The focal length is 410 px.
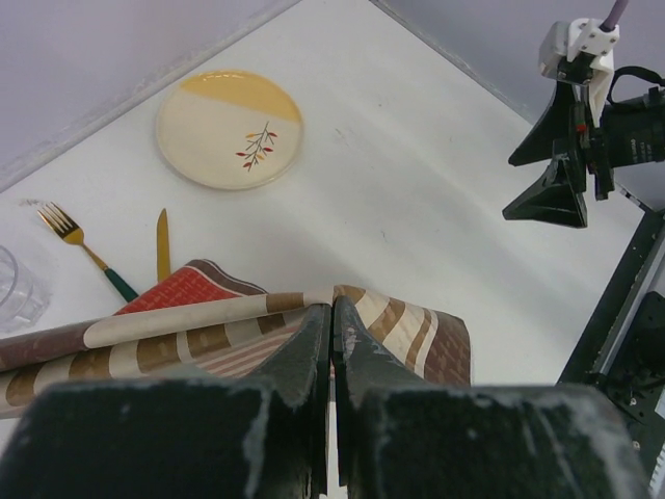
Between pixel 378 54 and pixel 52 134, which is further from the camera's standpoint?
pixel 378 54

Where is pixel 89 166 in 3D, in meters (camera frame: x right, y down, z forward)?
(-0.333, -0.109, 0.537)

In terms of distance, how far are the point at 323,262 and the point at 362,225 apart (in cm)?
8.2

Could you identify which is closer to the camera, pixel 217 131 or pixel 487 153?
pixel 217 131

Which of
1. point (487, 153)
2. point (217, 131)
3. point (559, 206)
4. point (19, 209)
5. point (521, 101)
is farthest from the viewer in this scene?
point (521, 101)

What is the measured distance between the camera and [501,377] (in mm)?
538

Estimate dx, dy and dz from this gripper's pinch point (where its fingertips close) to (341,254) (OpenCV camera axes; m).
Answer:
(0.005, -0.012, 0.408)

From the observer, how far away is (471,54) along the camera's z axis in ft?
2.584

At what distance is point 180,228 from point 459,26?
2.080 ft

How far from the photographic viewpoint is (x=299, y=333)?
0.104 m

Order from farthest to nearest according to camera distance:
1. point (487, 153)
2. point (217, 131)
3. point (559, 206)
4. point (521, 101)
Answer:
point (521, 101) → point (487, 153) → point (217, 131) → point (559, 206)

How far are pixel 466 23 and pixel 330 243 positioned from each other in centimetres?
52.1

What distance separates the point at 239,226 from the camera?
546mm

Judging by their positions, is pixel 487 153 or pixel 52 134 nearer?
pixel 52 134

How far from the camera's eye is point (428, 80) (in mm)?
715

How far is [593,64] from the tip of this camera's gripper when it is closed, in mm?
287

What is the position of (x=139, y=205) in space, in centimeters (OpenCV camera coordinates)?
(-26.2, -5.7, 53.0)

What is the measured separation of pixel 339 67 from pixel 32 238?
51.7cm

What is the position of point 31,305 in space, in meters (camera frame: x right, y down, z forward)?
(-0.329, 0.060, 0.428)

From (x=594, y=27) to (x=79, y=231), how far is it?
0.567 meters

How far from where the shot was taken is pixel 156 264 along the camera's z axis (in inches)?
19.91

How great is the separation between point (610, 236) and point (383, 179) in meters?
0.395

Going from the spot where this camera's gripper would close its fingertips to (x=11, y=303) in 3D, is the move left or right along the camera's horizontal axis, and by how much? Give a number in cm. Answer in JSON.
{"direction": "left", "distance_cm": 31.9}

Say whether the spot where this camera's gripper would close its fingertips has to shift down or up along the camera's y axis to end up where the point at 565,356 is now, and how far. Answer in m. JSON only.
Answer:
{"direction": "down", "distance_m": 0.133}

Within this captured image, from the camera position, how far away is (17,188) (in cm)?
50.7

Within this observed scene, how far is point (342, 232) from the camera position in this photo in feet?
1.871

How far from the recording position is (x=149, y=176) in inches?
21.56
